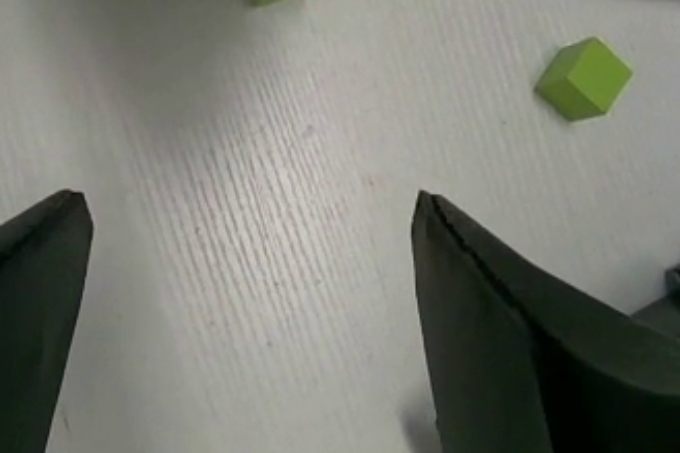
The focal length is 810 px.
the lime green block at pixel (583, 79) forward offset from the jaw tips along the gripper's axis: 14.9 cm
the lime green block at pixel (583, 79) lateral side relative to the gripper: right
